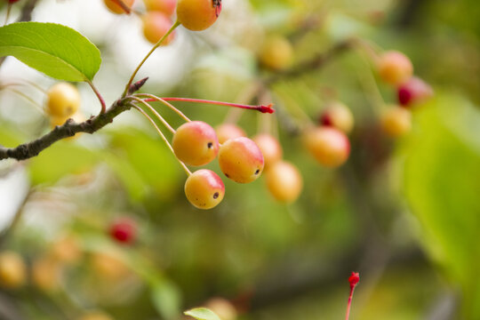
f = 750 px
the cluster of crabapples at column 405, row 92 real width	0.7 in
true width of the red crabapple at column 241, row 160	0.4 in
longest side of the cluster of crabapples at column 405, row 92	1.1 in
